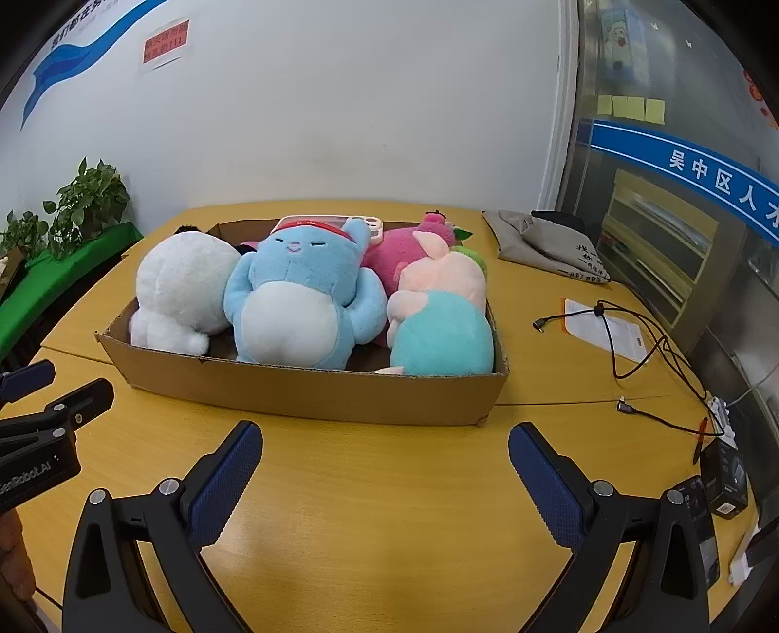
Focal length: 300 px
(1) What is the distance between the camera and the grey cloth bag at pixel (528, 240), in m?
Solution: 0.613 meters
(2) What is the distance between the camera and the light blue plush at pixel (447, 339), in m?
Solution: 0.239 meters
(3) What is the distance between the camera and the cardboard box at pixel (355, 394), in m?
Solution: 0.247 meters
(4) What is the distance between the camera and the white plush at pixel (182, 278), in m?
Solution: 0.252 meters
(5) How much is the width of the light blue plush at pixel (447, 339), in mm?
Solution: 85 millimeters
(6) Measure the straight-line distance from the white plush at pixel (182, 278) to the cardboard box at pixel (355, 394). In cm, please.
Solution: 21.3 centimeters
